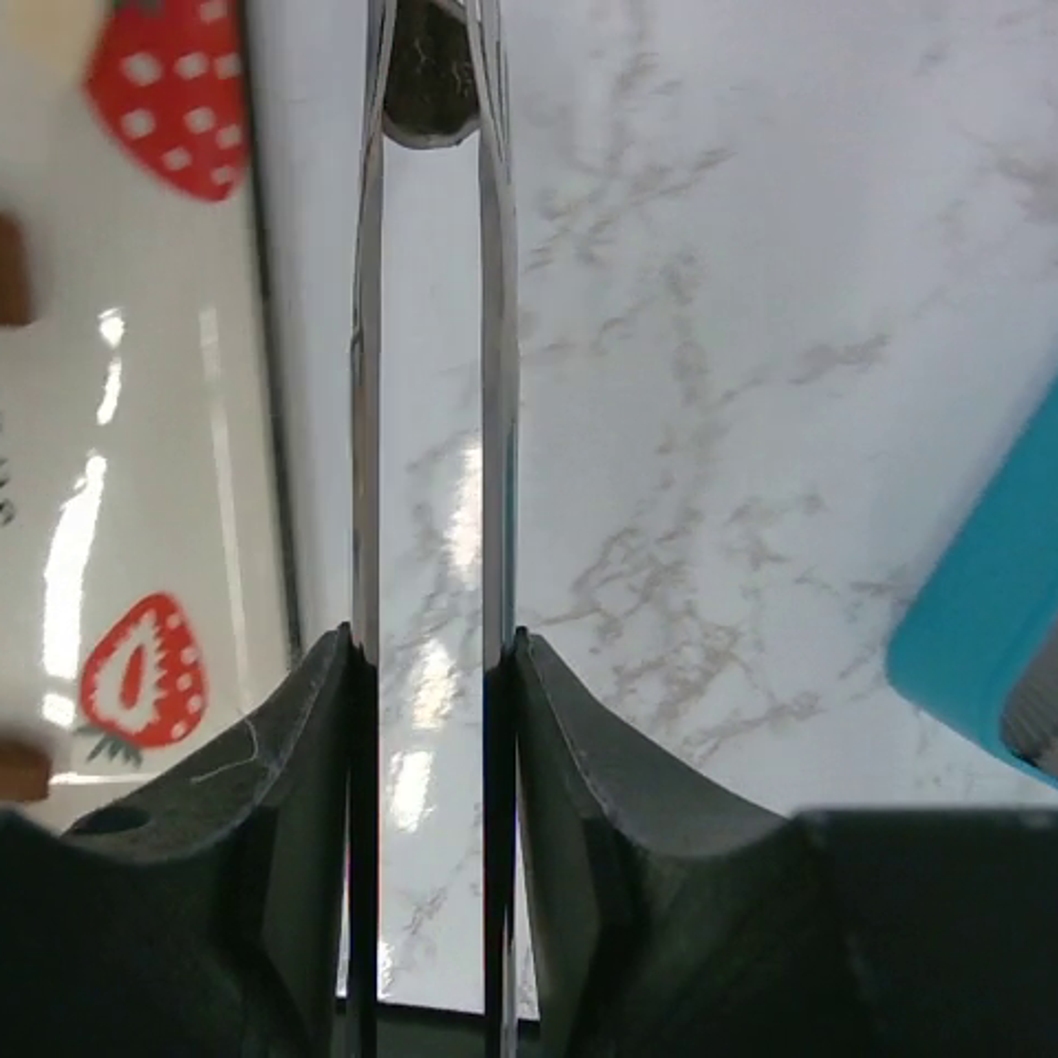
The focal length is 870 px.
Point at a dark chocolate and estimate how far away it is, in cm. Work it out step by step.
Location: (430, 76)
Opposite edges: (389, 74), (472, 74)
Size in the image = 472 - 389 = 83 px
Physical size ~ 1.8 cm
Depth = focal length * physical size / size in the image = 870 * 1.8 / 83 = 18.9 cm
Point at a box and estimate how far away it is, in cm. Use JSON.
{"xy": [1032, 552], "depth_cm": 30.1}
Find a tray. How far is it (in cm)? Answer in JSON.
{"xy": [162, 508], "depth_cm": 30.3}
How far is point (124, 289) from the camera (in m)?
0.29
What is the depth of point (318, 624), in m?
0.32
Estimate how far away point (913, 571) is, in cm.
34.1
